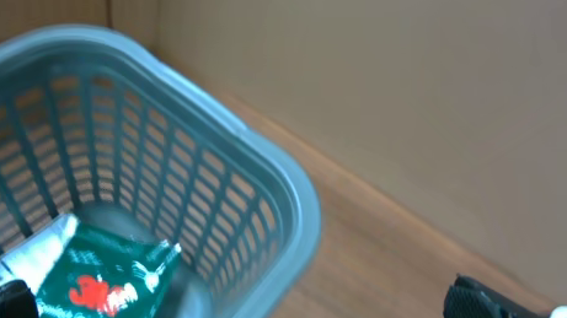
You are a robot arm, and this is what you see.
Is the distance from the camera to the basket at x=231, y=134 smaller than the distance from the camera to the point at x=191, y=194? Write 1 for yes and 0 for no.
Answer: 1
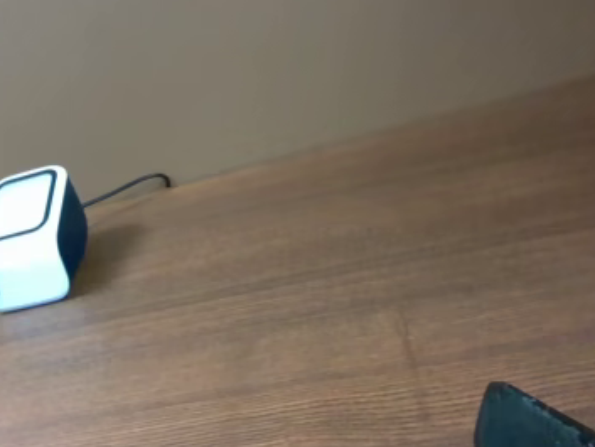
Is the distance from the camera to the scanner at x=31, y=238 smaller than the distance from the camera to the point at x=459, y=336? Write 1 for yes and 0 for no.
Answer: 0
